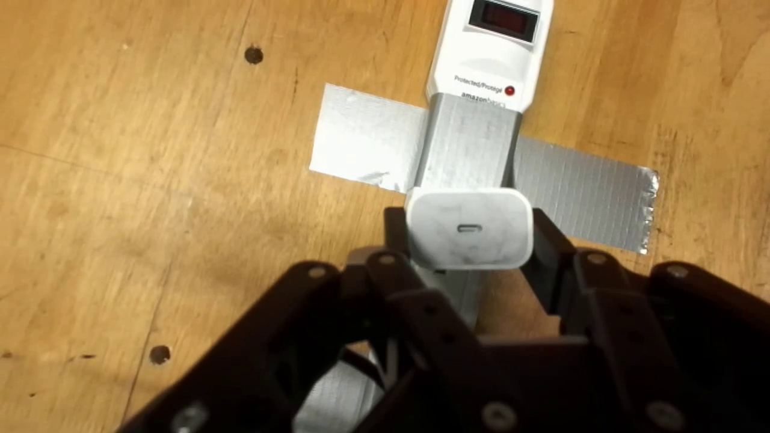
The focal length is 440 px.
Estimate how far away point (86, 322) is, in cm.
21.7
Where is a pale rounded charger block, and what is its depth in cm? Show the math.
Pixel: (471, 226)
Opposite edges: (408, 228), (533, 229)
Span in the image = sqrt((533 - 408)^2 + (229 - 228)^2) = 125 px
Physical span ≈ 4.2 cm
Depth = focal length * physical span / span in the image = 440 * 4.2 / 125 = 14.8 cm
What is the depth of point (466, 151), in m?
0.21
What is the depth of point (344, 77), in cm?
23.5
